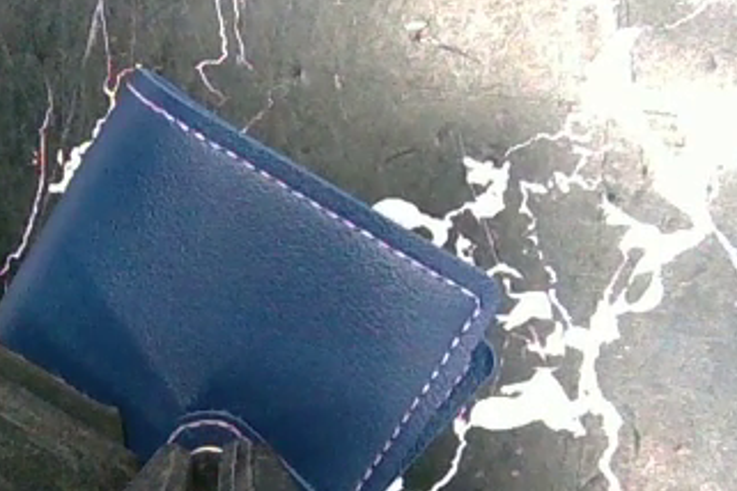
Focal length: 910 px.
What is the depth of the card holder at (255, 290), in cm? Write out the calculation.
Physical size ≈ 7.4 cm
Opposite edges: (55, 208), (432, 437)
Size in the image = √((432 − 55)² + (437 − 208)²) = 441 px
Depth = focal length × physical size ÷ size in the image = 910 × 7.4 ÷ 441 = 15.3 cm
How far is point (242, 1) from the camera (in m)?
0.152
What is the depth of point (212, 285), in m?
0.148
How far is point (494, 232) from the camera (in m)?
0.151
